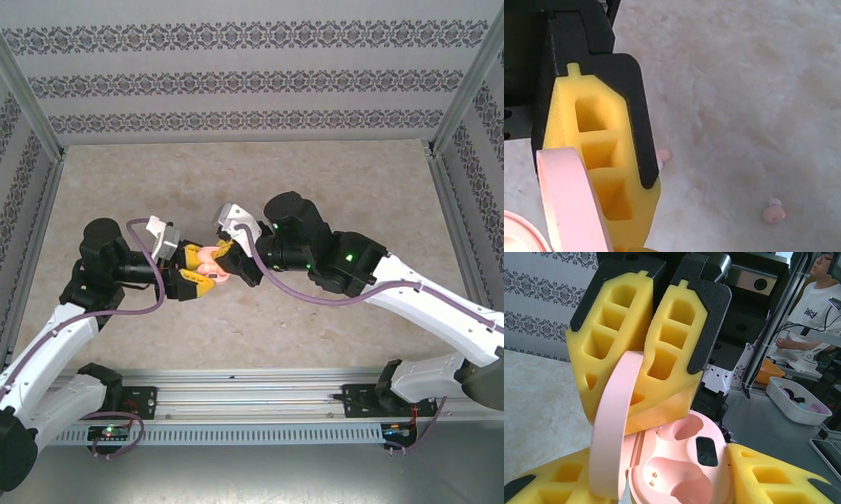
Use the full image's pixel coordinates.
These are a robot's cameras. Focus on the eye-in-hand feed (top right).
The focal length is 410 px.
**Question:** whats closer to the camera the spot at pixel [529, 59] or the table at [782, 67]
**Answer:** The spot at pixel [529, 59]

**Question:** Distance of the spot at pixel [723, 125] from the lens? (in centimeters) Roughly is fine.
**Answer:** Around 50 cm

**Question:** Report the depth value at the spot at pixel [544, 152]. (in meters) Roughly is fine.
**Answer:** Around 0.08 m

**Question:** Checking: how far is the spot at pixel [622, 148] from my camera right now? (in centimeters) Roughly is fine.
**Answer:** Around 11 cm

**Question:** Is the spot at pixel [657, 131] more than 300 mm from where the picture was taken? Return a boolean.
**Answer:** True

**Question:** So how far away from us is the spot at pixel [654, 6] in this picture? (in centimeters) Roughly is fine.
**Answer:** Around 61 cm

